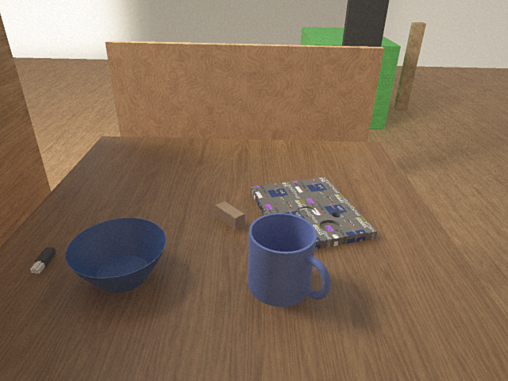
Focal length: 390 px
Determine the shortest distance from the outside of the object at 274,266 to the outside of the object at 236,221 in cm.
9.3
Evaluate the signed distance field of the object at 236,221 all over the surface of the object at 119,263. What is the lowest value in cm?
12.3
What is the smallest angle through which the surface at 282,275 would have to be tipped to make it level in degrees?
90
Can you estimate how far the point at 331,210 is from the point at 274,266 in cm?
23.3
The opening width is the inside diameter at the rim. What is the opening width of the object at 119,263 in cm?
12.3
